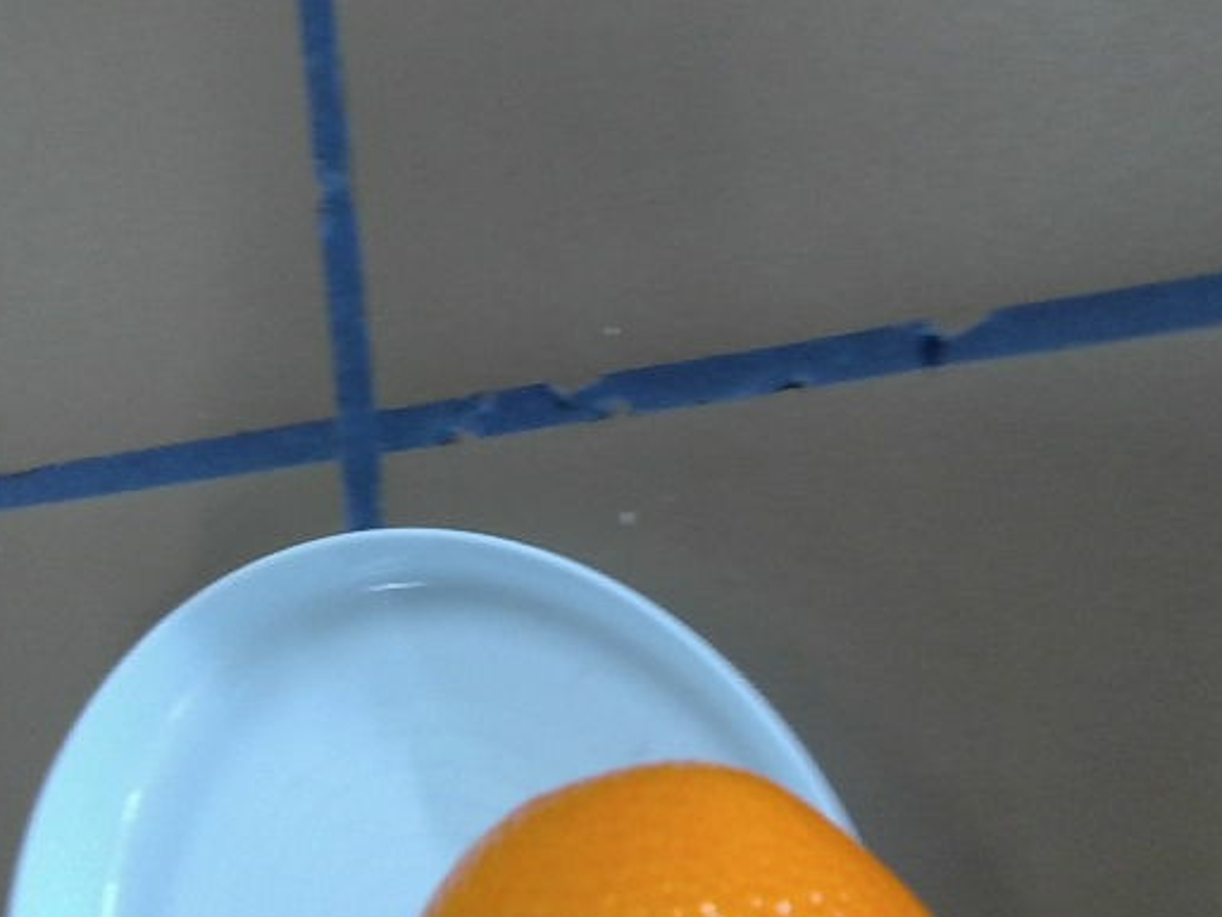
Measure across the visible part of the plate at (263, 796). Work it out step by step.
True size ≈ 15.1 cm
Edge pixels: (19, 854), (709, 648)
Size in the image = √((709 - 19)² + (854 - 648)²) = 720 px
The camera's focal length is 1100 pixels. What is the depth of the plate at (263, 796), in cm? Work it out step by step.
Distance = focal length · true size / size in the image = 1100 · 15.1 / 720 = 23.1 cm
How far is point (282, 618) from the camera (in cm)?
23.3
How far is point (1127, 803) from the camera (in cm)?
19.5
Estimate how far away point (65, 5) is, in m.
0.294
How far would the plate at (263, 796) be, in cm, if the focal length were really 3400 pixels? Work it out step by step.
Distance = focal length · true size / size in the image = 3400 · 15.1 / 720 = 71.3 cm
